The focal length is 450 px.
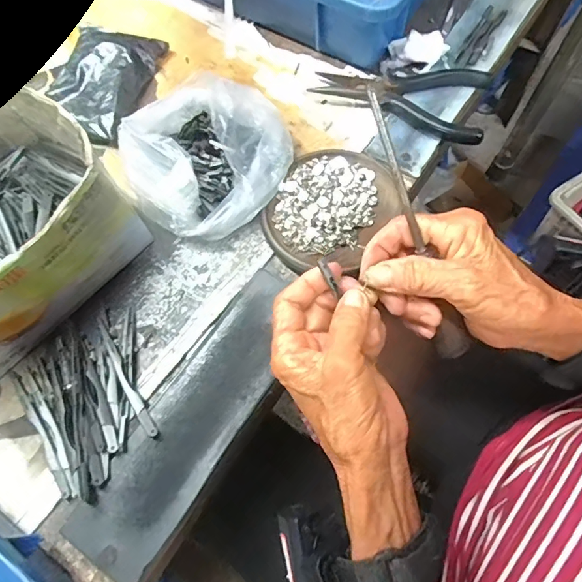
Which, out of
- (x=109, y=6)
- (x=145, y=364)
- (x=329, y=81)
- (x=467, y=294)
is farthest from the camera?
(x=109, y=6)

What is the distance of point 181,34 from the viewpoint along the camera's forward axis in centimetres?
46.5

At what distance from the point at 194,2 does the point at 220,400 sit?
42.0 centimetres

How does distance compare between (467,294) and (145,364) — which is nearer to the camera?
(467,294)

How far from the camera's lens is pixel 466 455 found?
39.5 cm

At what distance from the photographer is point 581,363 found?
10.73 inches

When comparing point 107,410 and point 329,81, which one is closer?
point 107,410

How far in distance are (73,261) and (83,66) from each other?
23.5 cm

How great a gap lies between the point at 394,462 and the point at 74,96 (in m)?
0.41

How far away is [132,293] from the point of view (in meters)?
0.35

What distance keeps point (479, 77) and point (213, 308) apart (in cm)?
30.8

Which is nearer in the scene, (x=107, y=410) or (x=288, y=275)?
(x=107, y=410)

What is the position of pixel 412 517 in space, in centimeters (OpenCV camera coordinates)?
(6.6, 12.4, 24.8)

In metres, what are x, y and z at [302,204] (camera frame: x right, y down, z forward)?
(0.009, -0.069, 0.360)

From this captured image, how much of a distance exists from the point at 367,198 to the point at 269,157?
0.275 feet

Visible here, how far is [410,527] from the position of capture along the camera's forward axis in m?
0.24

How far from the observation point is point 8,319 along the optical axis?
0.30m

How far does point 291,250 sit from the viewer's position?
1.141 ft

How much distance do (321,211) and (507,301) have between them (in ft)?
0.52

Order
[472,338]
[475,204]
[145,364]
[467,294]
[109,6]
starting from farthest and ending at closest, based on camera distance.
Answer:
1. [475,204]
2. [109,6]
3. [145,364]
4. [472,338]
5. [467,294]

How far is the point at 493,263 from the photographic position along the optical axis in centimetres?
25.4

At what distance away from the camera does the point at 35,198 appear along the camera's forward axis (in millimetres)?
334

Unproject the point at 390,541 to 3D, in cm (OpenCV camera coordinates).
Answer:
(5.2, 13.0, 23.5)
